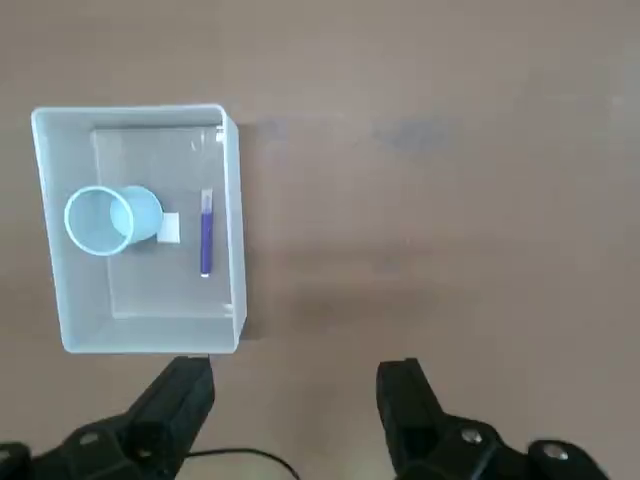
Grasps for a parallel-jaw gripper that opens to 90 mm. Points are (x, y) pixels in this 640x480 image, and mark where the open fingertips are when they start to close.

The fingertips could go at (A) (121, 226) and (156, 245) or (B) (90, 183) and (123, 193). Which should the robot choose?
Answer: A

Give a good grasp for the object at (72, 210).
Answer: [[105, 176], [113, 201]]

